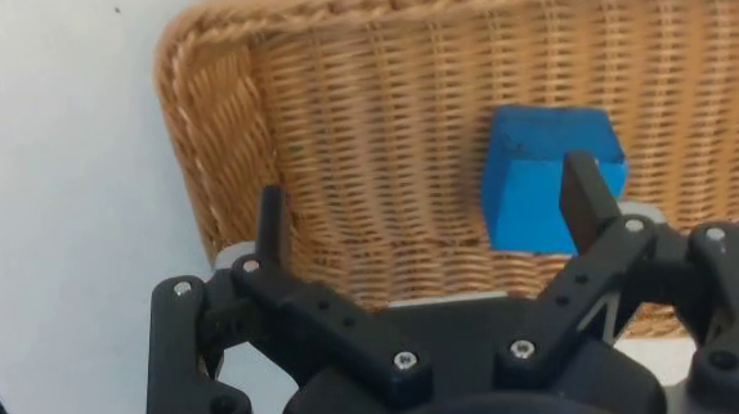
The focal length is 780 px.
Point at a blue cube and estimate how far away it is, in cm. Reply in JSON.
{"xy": [531, 138], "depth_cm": 34.9}
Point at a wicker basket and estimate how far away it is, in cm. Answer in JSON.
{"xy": [354, 99], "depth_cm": 37.5}
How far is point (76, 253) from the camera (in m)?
0.471
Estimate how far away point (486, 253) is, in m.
0.425
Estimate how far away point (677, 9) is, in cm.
34.2
